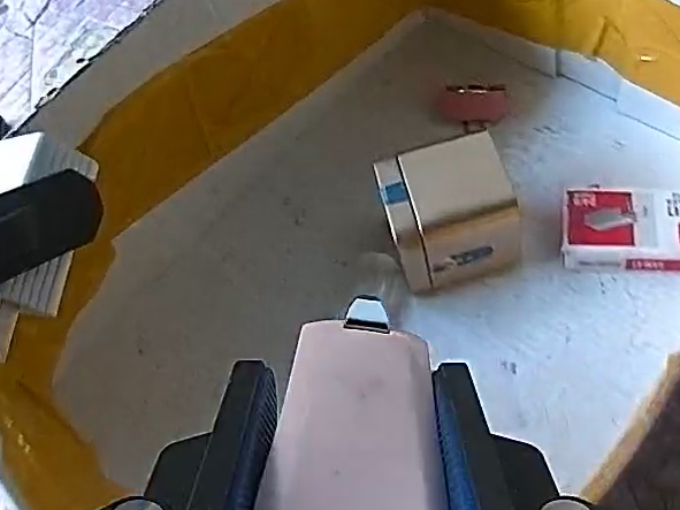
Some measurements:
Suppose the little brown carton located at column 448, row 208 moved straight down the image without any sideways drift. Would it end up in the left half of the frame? no
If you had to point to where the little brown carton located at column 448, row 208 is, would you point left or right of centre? right
